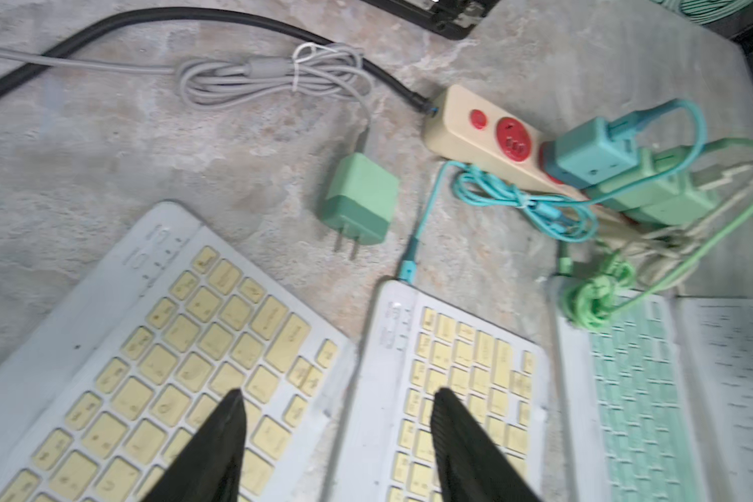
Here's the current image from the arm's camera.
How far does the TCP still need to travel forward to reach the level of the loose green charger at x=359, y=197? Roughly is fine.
0.13 m
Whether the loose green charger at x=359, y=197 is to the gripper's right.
yes
